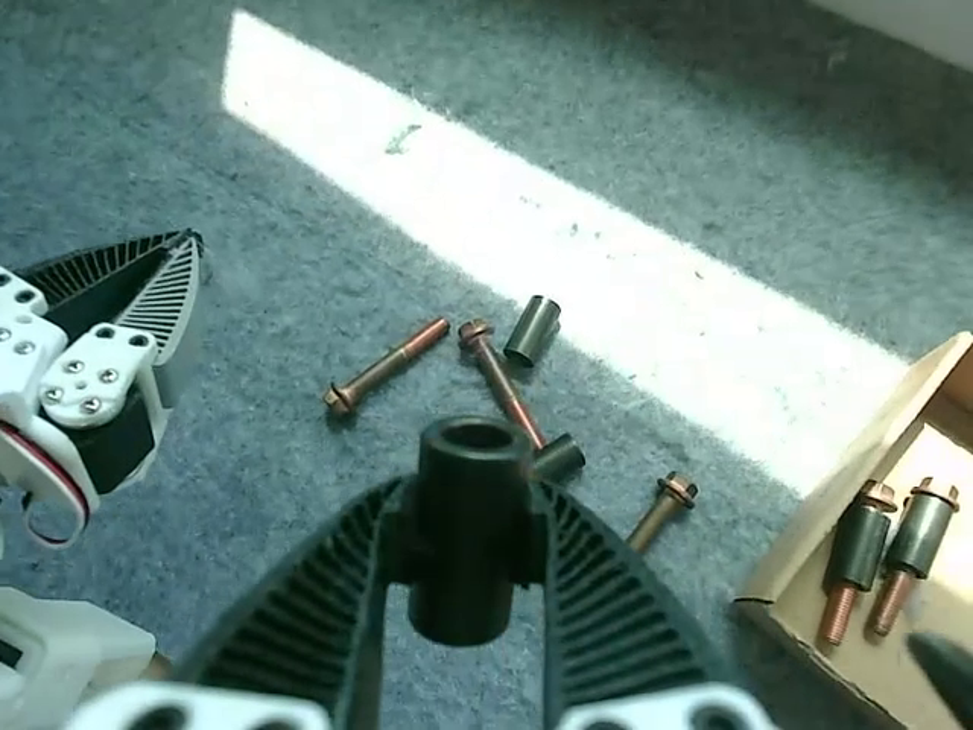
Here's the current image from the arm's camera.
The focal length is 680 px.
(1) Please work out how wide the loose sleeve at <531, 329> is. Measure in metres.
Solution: 0.019
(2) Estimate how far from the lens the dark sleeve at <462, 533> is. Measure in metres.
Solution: 0.112
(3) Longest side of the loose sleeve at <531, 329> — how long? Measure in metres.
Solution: 0.037
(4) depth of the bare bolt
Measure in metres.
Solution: 0.349
